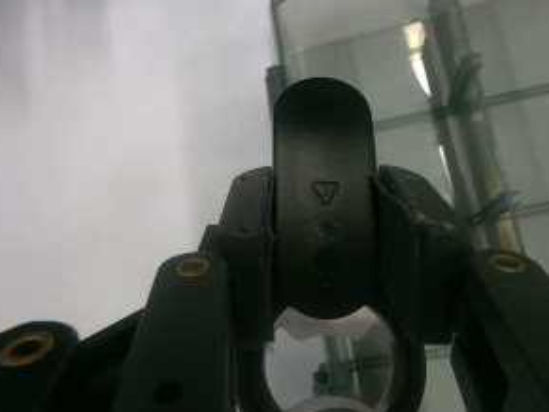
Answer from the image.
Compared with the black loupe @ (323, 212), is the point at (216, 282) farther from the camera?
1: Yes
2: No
2
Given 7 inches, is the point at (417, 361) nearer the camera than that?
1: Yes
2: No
1
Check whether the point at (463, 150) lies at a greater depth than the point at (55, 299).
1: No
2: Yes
1
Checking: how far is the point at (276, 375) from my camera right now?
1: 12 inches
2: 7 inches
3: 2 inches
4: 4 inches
2
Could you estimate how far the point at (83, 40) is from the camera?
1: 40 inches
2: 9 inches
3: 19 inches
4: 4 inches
2
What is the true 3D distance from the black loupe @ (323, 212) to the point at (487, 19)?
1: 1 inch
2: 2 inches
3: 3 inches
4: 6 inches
4
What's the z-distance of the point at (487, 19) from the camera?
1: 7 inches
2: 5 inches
1
